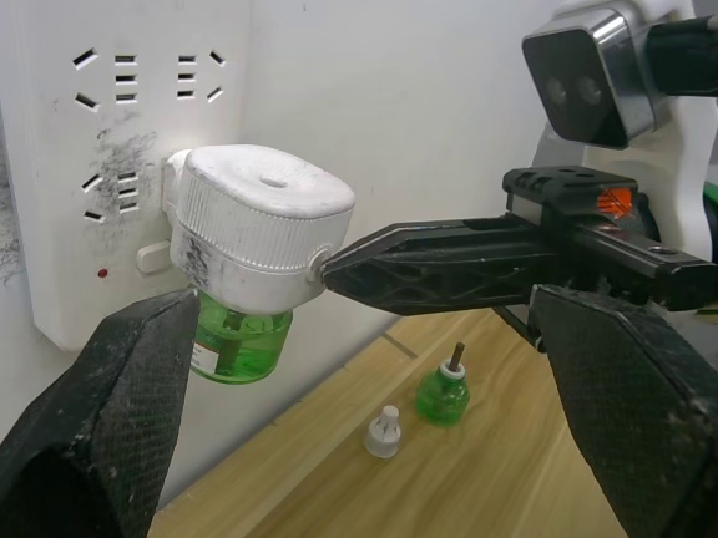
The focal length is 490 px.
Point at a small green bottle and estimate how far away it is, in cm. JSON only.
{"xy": [443, 394], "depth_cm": 42.6}
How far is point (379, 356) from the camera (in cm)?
50.5
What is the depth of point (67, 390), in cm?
6.4
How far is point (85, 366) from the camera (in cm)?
6.7
